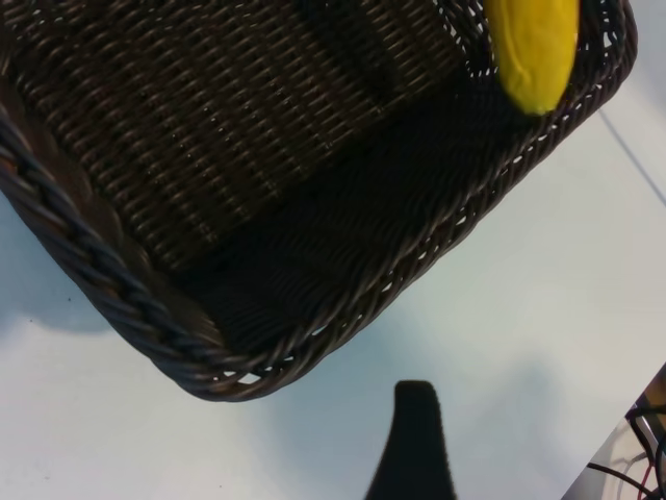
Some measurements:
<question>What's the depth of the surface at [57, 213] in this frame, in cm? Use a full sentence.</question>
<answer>The camera is separated from the surface at [57, 213] by 17 cm.</answer>
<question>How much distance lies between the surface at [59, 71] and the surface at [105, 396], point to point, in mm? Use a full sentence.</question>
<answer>The surface at [59, 71] and the surface at [105, 396] sit about 143 mm from each other.</answer>
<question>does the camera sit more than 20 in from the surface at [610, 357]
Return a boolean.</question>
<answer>false</answer>
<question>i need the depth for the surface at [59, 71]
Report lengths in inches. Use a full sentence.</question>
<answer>The distance between the lens and the surface at [59, 71] is 9 in.</answer>
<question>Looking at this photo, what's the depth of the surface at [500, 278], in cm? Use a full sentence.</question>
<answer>In this image, the depth of the surface at [500, 278] is roughly 35 cm.</answer>
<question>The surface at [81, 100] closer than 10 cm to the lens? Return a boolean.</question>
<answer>false</answer>
